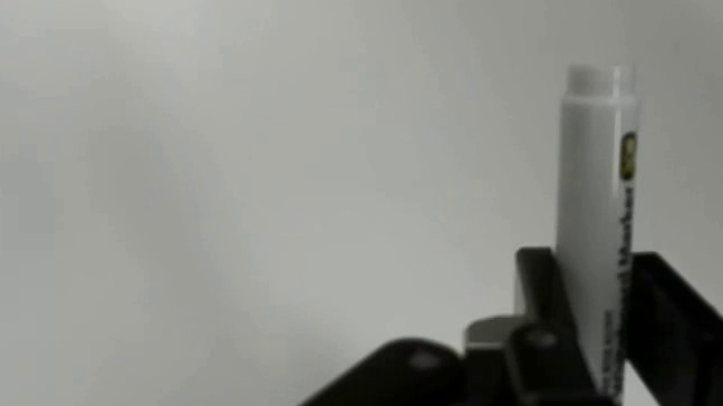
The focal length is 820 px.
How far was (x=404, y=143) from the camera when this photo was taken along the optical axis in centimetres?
33.0

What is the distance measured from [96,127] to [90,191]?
0.96 inches

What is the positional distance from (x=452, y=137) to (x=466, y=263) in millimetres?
53

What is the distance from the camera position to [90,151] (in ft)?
1.012

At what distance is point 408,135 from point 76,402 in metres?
0.154

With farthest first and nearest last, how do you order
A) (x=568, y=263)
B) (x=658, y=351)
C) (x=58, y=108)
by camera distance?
(x=58, y=108) > (x=568, y=263) > (x=658, y=351)

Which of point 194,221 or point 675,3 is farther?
point 675,3

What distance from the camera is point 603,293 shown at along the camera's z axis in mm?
161

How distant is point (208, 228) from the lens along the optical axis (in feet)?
1.007

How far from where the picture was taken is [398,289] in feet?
1.022

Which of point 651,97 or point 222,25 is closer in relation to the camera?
point 222,25

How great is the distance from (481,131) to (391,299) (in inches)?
3.21

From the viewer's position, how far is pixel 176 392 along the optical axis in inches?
11.34

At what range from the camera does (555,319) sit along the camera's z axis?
5.50 inches

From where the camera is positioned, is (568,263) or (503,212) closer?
(568,263)

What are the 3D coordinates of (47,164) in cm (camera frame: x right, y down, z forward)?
(-11.0, -1.4, 30.5)

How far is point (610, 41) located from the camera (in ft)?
1.183

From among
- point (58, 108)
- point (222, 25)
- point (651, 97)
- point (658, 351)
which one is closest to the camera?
point (658, 351)

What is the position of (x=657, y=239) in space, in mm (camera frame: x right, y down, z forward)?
(126, 15, 336)

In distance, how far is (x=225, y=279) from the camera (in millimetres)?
302

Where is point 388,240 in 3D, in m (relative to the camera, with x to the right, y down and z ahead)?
(0.011, 0.014, 0.316)

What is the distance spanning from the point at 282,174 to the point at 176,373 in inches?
3.22

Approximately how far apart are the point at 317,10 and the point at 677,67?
0.165m
